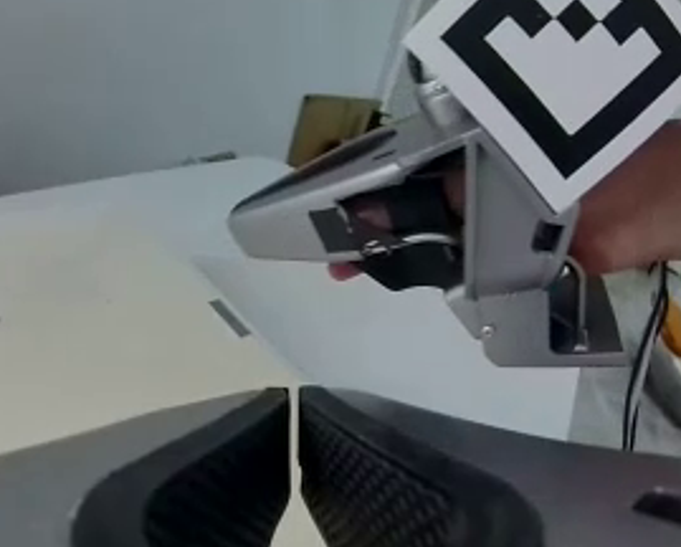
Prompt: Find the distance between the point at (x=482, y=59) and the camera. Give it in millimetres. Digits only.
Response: 92

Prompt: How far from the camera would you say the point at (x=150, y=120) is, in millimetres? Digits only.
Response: 942

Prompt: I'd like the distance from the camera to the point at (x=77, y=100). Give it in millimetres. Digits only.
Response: 739

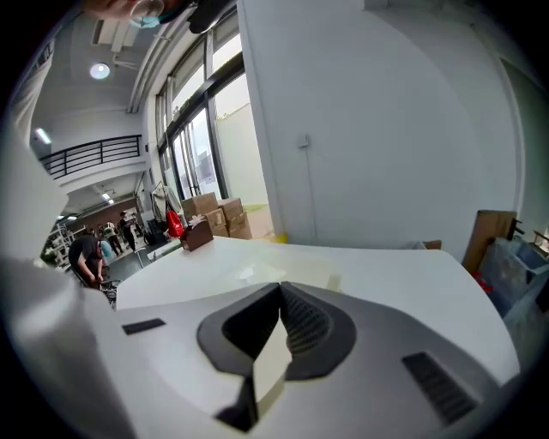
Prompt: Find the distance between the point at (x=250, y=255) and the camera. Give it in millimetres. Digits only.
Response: 472

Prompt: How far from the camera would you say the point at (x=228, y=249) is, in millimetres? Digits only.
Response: 542

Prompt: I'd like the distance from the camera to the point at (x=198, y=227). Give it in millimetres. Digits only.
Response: 606

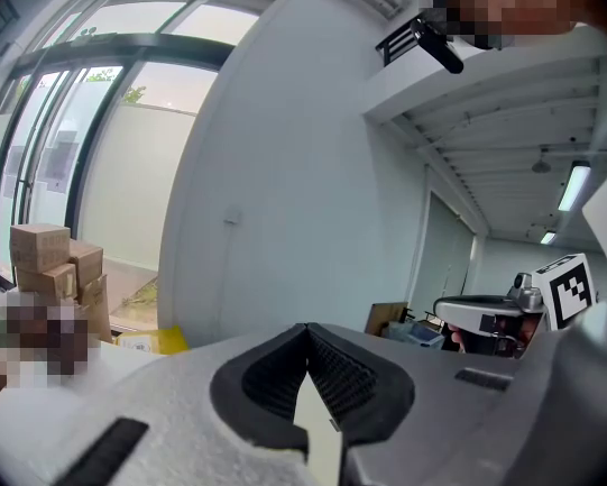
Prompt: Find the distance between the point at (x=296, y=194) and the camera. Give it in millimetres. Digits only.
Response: 1061

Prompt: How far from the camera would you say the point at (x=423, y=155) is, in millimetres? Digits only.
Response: 1542

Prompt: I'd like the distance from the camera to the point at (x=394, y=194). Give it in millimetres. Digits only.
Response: 1452

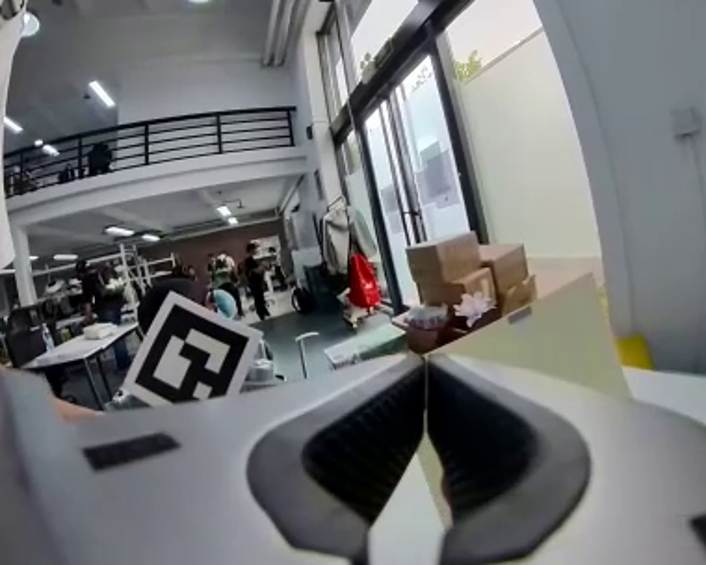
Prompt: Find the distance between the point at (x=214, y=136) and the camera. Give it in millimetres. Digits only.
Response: 4424

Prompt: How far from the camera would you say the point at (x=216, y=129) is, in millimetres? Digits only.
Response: 4408

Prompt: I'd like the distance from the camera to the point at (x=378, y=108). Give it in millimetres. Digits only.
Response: 2581

